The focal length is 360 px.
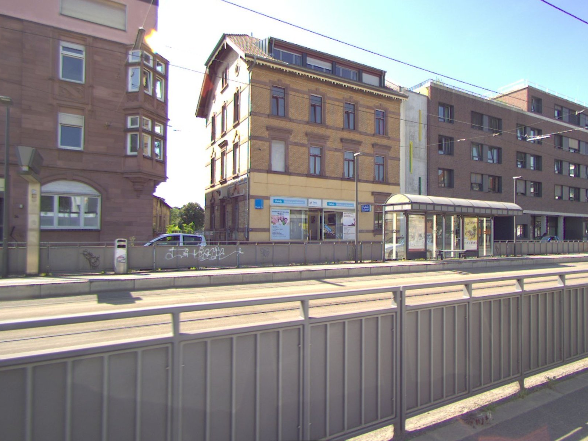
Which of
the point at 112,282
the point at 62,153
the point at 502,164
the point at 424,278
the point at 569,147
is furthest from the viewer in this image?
the point at 569,147

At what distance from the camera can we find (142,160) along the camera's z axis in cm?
2065

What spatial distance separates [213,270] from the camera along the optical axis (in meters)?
11.0

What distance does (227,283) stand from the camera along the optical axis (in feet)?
34.7

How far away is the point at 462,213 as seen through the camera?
63.3 ft

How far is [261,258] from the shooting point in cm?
1393

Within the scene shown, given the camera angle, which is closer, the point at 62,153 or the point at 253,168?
the point at 62,153

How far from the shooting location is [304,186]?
2605 cm

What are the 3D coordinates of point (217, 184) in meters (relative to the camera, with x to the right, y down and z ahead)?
(-6.34, -2.89, 30.71)

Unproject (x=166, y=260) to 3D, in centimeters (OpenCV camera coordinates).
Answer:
(-427, 131, 1247)

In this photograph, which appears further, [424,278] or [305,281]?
[424,278]

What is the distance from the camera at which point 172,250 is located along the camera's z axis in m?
12.5

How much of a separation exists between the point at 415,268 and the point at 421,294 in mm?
6069

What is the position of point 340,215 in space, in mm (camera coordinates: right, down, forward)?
(3609, -402, 27614)

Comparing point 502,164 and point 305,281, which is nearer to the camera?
point 305,281

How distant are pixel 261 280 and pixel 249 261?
2.78 m

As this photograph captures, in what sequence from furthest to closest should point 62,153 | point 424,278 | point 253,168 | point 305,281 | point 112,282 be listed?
point 253,168 → point 62,153 → point 424,278 → point 305,281 → point 112,282

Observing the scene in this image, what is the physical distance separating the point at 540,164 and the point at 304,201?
31.4 meters

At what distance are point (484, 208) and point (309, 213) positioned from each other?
1664 centimetres

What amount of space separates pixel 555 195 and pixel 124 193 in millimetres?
46377

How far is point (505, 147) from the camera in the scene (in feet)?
121

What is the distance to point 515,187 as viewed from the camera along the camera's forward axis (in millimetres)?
38205

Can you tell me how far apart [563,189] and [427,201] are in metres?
38.1
